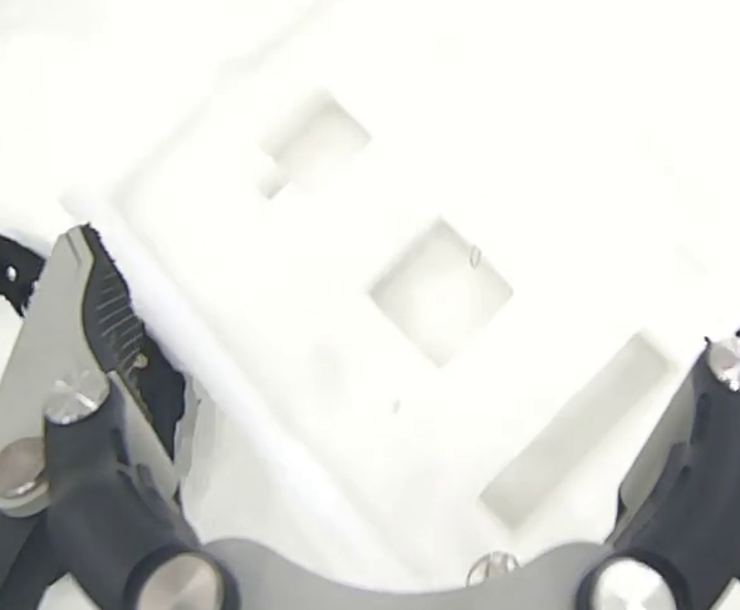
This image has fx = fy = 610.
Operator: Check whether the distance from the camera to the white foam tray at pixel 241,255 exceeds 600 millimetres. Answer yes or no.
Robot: No.
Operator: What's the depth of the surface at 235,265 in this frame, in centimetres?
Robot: It's 28.2 centimetres away.
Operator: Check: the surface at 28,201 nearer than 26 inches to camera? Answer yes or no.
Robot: Yes.
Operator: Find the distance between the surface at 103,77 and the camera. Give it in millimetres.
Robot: 342 millimetres from the camera.
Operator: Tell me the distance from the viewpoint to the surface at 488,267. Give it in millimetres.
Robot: The camera is 266 millimetres from the surface at 488,267.
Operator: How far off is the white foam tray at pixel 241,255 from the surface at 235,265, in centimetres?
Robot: Estimated: 0.5 centimetres.
